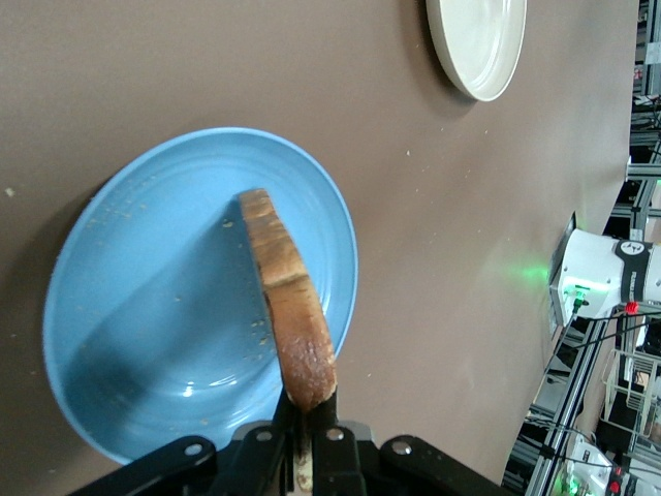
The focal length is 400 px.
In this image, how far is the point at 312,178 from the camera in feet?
0.907

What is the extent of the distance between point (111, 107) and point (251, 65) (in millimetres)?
91

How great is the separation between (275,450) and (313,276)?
18.8 cm

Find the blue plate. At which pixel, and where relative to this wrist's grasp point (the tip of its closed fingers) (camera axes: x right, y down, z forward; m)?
[156, 310], offset (-0.085, -0.031, 0.049)

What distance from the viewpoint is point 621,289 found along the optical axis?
2.540ft

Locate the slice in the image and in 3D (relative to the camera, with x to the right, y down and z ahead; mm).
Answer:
(284,300), at (-18, 17, 145)

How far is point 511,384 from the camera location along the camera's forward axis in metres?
0.741

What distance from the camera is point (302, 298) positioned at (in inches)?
5.71

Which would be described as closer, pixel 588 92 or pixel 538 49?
pixel 538 49

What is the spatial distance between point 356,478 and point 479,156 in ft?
1.544

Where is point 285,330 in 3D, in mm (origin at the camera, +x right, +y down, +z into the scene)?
(-17, 27, 138)

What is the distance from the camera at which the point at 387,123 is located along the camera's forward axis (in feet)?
1.152

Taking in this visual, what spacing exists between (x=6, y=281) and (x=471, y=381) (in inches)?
22.37

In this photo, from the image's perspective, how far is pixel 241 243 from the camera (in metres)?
0.248

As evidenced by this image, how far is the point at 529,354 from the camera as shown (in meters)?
0.792

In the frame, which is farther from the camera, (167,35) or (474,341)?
(474,341)

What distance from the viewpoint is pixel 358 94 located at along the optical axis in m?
0.319

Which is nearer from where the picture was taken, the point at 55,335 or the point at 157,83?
the point at 55,335

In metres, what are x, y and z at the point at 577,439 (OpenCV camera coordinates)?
(0.807, 0.619, 1.311)
